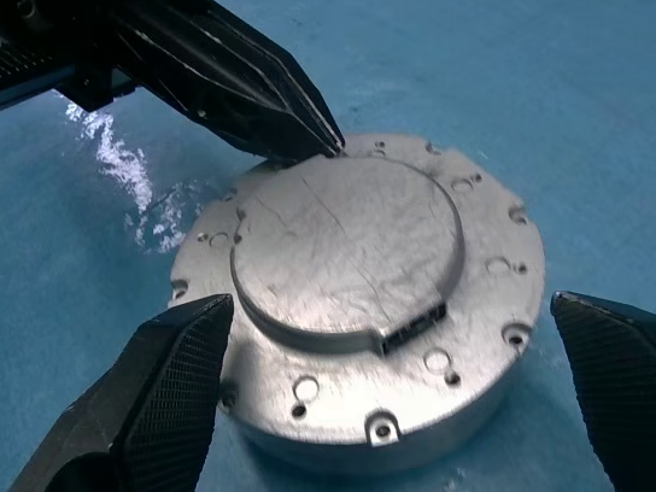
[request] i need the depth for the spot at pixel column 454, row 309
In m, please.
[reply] roughly 0.109 m
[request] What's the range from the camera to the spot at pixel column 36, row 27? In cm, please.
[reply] roughly 13.7 cm
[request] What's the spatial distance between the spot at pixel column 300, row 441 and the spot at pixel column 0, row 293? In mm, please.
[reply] roughly 162 mm
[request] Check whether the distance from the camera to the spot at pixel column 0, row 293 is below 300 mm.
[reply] yes
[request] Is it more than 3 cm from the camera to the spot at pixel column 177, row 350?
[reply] yes
